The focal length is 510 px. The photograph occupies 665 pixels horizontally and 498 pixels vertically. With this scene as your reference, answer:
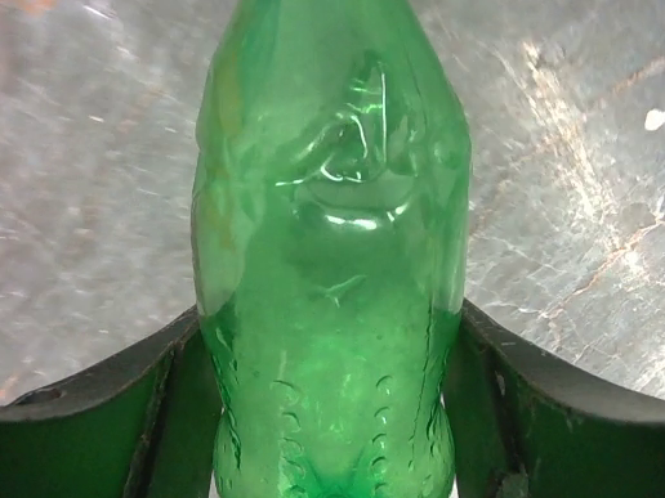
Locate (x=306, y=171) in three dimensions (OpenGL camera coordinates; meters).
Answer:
(-0.005, 0.015, -0.095)

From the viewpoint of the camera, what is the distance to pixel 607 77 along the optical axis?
0.532 ft

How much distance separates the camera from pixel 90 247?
0.210 meters

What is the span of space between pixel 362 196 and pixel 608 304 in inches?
5.40

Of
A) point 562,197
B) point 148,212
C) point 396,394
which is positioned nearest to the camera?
point 396,394

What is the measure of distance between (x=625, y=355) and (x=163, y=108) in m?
0.200

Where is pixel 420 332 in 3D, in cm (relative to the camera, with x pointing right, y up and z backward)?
(1.9, -1.8, -10.8)

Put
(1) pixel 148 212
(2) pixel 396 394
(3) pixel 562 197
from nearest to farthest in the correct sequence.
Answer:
(2) pixel 396 394 < (3) pixel 562 197 < (1) pixel 148 212

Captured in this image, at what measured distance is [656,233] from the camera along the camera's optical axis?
17.6cm

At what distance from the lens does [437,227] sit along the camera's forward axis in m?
0.105

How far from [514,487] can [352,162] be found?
0.199 ft

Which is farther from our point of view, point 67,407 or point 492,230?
point 492,230

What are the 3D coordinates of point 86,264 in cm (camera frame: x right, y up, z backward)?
(-10.3, -0.6, -21.3)

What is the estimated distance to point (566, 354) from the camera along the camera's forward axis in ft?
0.644

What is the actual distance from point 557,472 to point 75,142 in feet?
0.647

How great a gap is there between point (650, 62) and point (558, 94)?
2.9 cm

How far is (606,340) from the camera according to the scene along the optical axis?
7.56 inches

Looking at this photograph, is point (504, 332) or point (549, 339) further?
point (549, 339)

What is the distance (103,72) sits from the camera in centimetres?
18.5

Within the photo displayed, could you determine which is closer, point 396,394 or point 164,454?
point 164,454

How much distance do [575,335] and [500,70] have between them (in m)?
0.104

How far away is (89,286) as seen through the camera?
217 millimetres

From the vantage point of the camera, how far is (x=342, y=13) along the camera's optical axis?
0.309 feet
